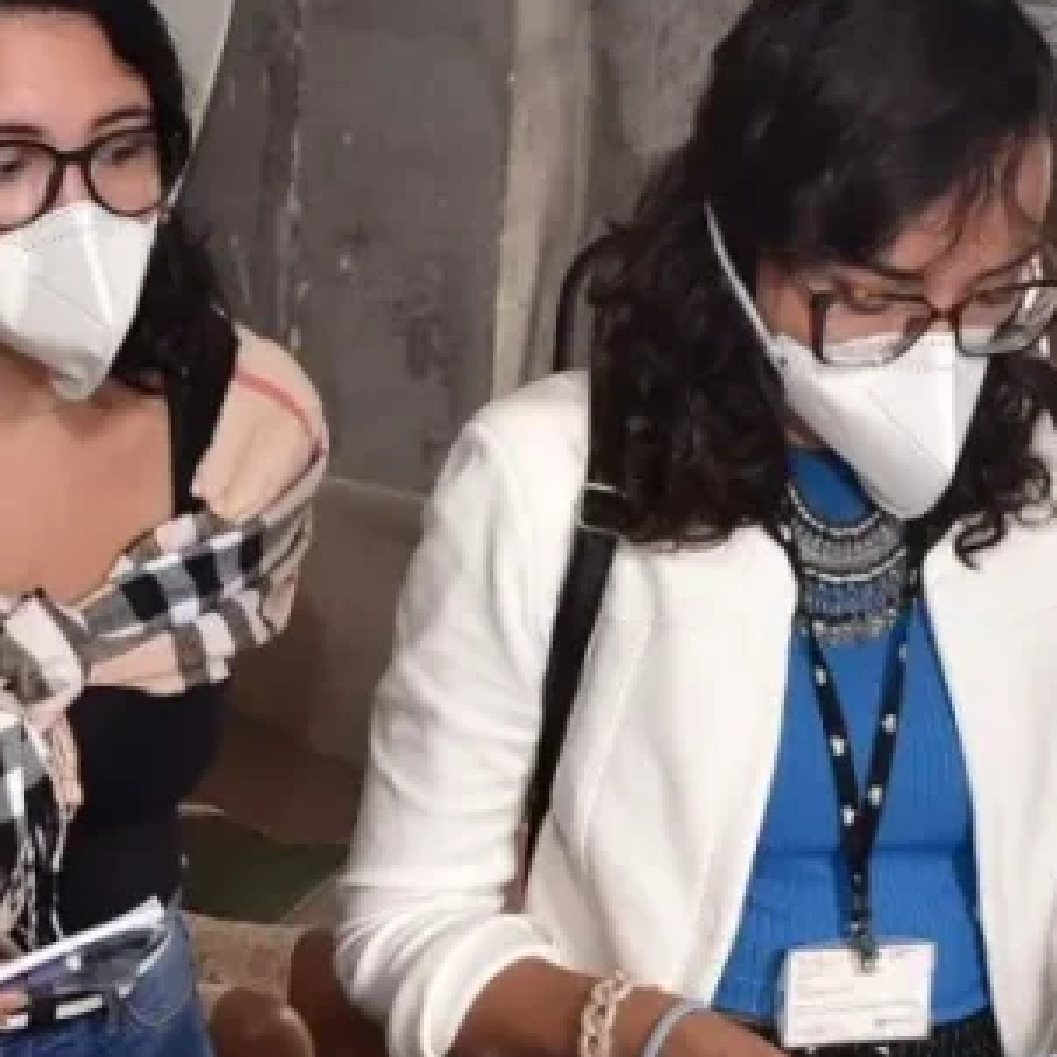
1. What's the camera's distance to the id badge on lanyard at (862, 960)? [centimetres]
That's 178.9cm.
